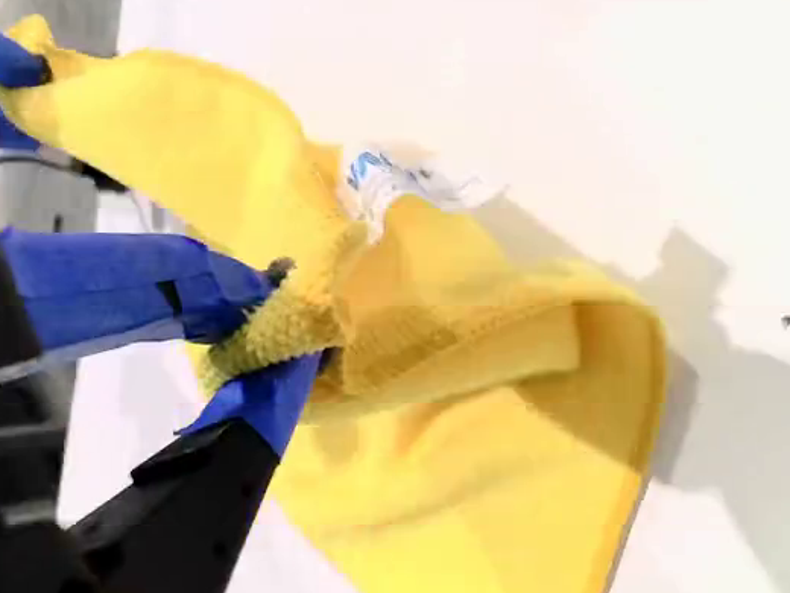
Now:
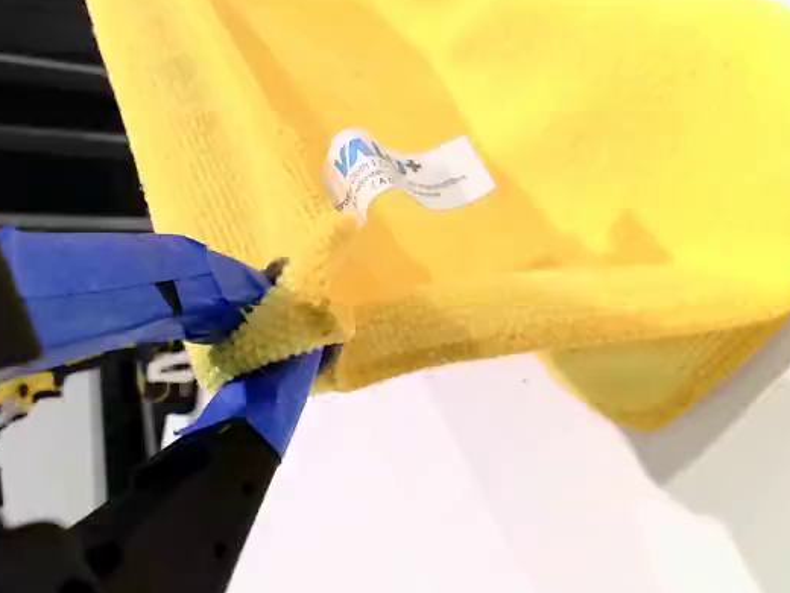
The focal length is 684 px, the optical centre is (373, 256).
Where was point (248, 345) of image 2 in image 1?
moved
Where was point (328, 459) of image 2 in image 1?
out of view
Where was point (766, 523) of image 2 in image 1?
out of view
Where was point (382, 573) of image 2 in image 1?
out of view
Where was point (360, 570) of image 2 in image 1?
out of view
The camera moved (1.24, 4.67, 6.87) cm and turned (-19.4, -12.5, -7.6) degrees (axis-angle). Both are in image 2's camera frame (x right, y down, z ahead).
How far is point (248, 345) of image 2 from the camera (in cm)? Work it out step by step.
Same point in image 1: it moved, so can't triangulate
Depth by eye ≈ 11.1 cm
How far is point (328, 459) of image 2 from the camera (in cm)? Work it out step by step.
Same point in image 1: out of view, so can't triangulate
Depth by eye ≈ 35.6 cm
